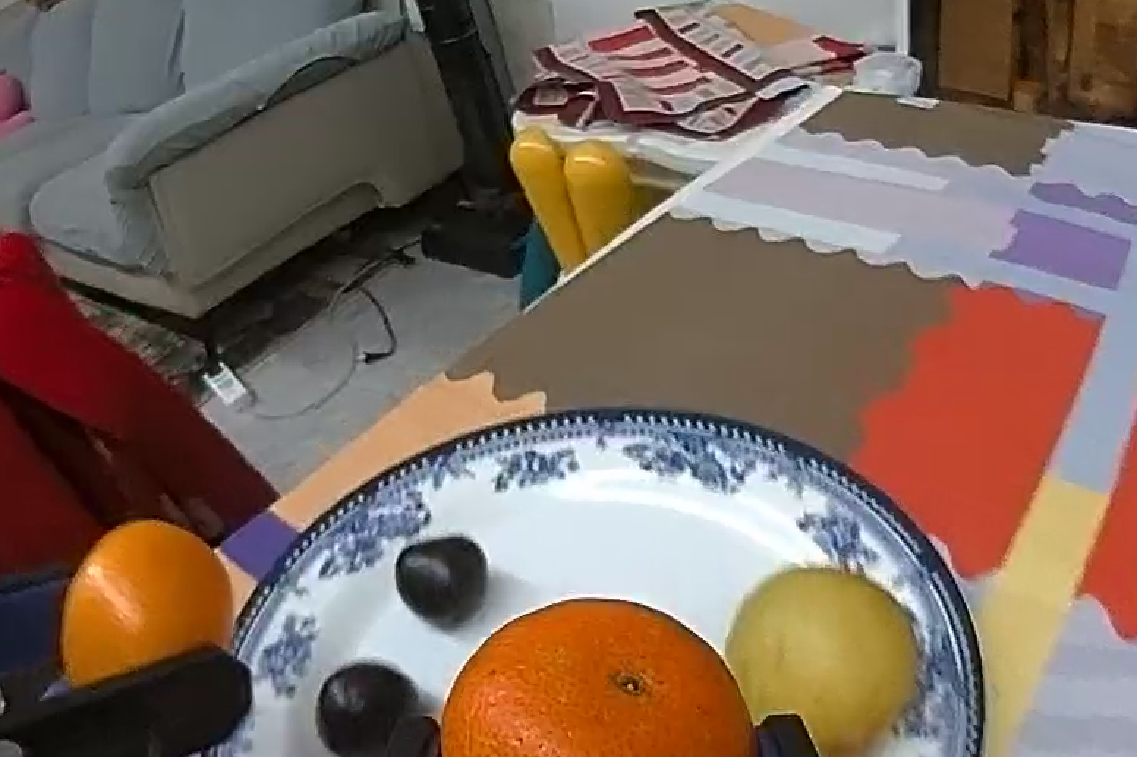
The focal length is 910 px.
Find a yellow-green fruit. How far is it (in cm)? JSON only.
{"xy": [824, 649], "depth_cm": 20.0}
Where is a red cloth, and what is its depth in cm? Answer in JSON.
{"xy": [18, 431], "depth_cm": 41.9}
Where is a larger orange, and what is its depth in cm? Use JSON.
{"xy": [597, 741], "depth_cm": 10.0}
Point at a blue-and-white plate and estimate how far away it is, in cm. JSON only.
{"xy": [629, 502], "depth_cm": 29.9}
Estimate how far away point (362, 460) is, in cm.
33.9
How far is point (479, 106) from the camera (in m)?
1.827
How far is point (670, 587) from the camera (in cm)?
27.1
